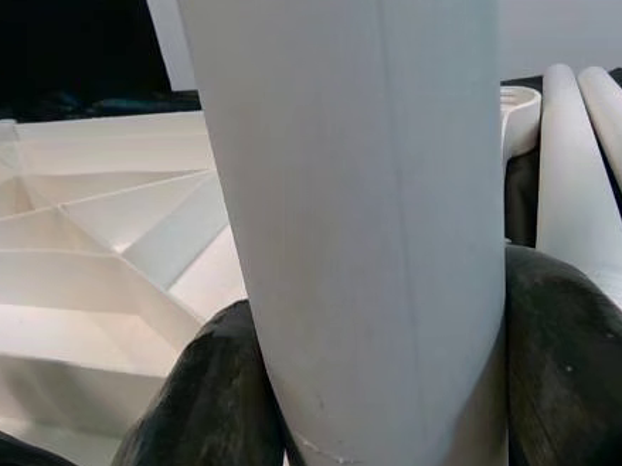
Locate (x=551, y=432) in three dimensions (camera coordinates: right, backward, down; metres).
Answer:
(0.026, -0.061, 0.021)

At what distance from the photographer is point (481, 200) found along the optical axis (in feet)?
0.206

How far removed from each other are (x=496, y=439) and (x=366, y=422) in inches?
0.80

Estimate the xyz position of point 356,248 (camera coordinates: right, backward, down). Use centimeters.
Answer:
(0.5, -5.9, 0.2)

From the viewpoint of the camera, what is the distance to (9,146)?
0.469 m

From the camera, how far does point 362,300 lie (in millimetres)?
61

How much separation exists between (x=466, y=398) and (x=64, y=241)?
293 millimetres

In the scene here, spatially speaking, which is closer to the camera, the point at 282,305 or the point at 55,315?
the point at 282,305

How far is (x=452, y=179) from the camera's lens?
0.196ft

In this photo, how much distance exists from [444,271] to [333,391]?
0.062ft

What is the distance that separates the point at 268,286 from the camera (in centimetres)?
6.5

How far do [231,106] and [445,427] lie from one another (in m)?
0.045

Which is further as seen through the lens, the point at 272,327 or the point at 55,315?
the point at 55,315

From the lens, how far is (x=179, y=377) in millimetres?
68

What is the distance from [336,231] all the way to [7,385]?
7.97 inches

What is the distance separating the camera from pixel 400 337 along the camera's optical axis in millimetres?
63

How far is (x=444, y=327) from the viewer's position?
64 millimetres

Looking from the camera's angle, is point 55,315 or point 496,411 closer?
point 496,411

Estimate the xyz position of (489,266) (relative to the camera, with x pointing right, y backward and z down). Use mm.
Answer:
(21, -66, 4)

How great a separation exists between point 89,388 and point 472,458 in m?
0.162

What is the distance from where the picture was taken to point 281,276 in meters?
0.063
